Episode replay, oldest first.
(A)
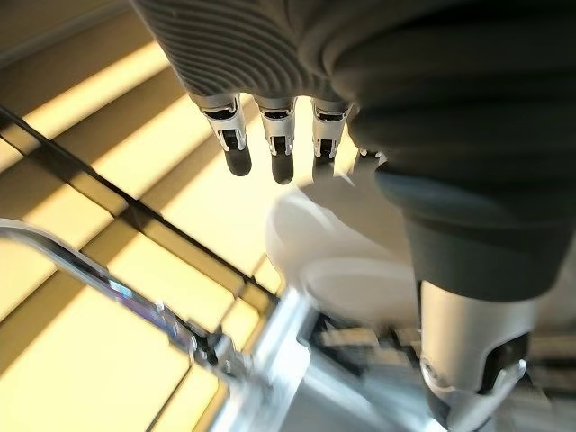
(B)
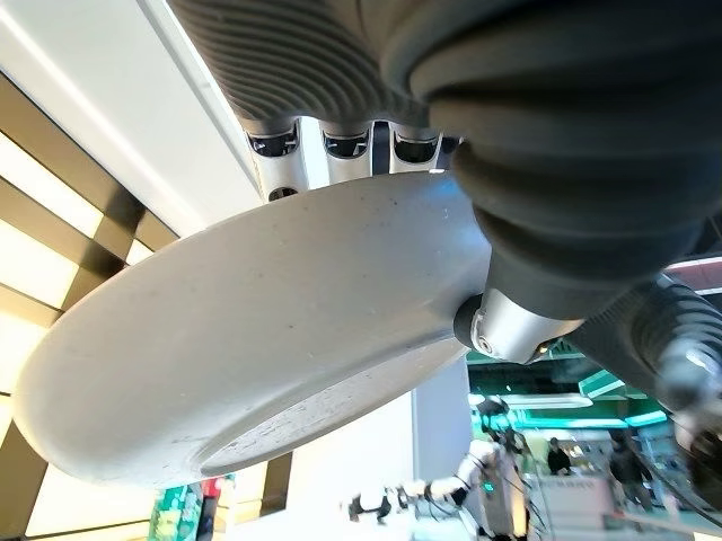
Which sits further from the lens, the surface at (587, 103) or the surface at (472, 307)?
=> Probably the surface at (472, 307).
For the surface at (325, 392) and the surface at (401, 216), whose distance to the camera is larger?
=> The surface at (325, 392) is more distant.
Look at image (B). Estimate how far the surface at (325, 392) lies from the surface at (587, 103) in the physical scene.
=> About 190 millimeters apart.
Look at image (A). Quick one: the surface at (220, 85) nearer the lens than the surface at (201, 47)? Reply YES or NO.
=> NO
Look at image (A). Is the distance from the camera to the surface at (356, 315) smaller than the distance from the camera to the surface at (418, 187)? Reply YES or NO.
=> NO
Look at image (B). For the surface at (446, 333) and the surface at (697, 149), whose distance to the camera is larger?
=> The surface at (446, 333), by depth.
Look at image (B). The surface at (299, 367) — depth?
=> That's 91 millimeters.
